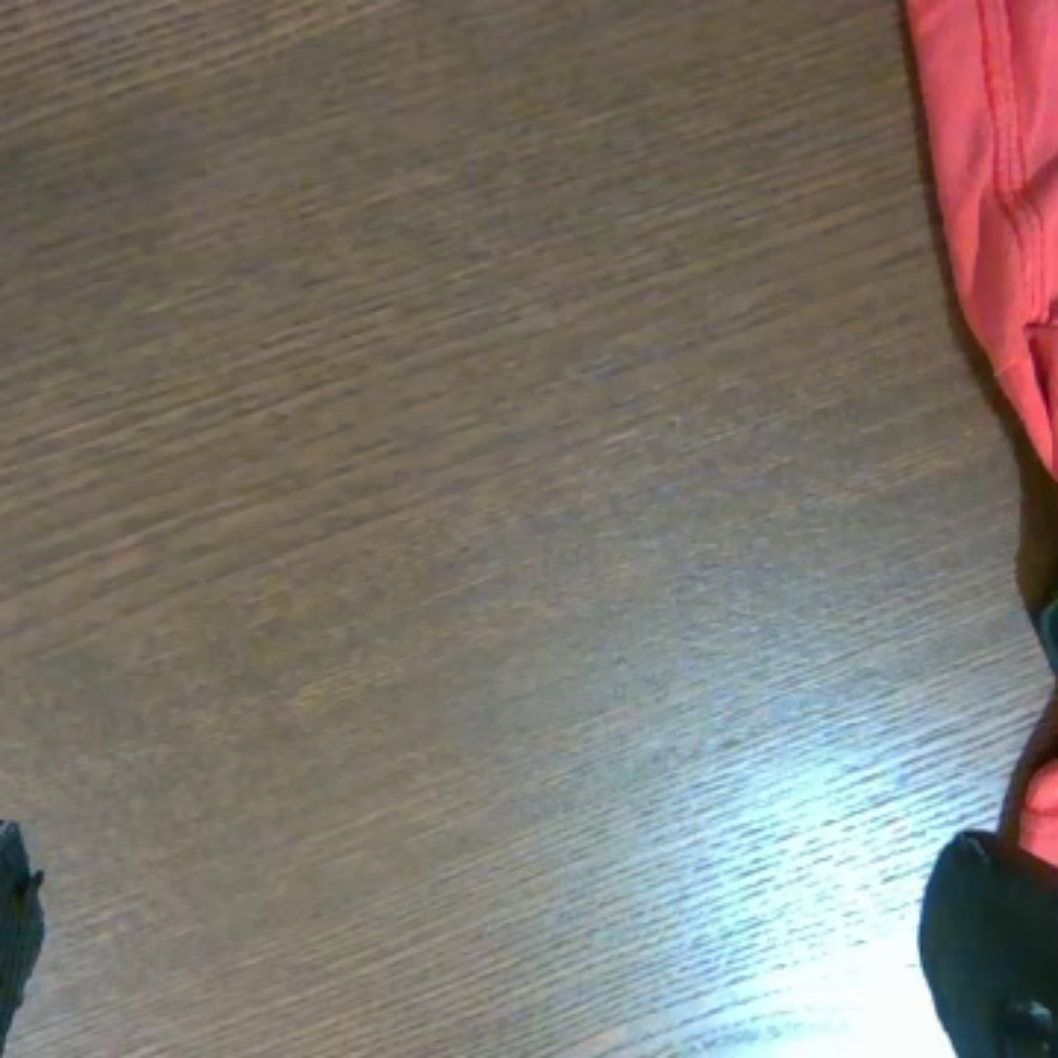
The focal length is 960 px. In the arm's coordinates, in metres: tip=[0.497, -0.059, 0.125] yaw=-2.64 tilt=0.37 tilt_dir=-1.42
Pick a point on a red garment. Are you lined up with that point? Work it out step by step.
Red garment: pixel (1033, 63)
Spot straight below the gripper: (406, 629)
Offset right in the picture ~ 0.147 m
Offset up in the picture ~ 0.135 m
Picture right, in the arm's axes = (cos(yaw), sin(yaw)) = (cos(-2.64), sin(-2.64)) = (-0.877, -0.481)
Picture up, in the arm's axes = (-sin(yaw), cos(yaw)) = (0.481, -0.877)
Move = offset right * picture right + offset up * picture up = 0.147 * (-0.877, -0.481) + 0.135 * (0.481, -0.877) = (-0.064, -0.189) m
Target = tip + move = (0.497, -0.059) + (-0.064, -0.189) = (0.433, -0.248) m
Length of the move = sqrt((-0.064)**2 + (-0.189)**2) = 0.200 m
Lined up (within 0.02 m)? 0.200 >= 0.02, so no
